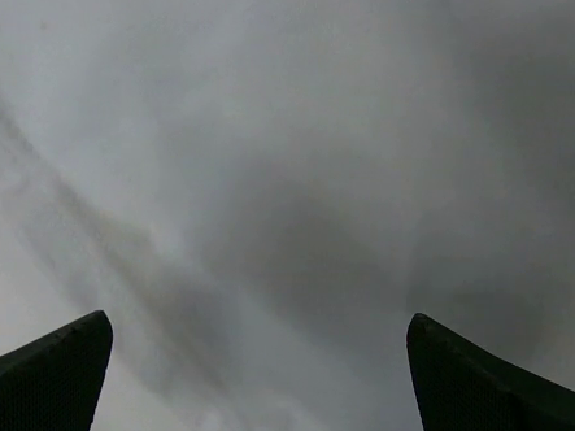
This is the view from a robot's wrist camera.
The axial distance from the jaws to the fabric at column 258, row 155 is 40 mm.
